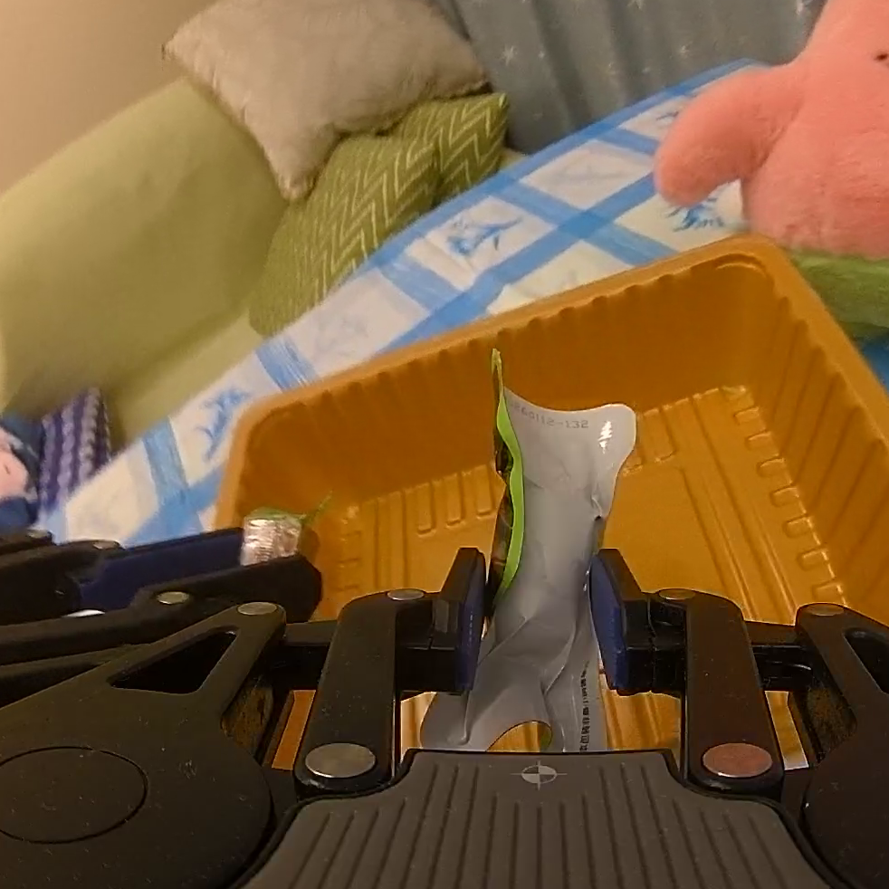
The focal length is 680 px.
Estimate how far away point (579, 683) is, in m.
0.131
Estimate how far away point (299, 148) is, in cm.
97.7
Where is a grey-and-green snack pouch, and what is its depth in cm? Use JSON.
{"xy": [554, 492], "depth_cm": 13.3}
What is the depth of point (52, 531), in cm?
40.5
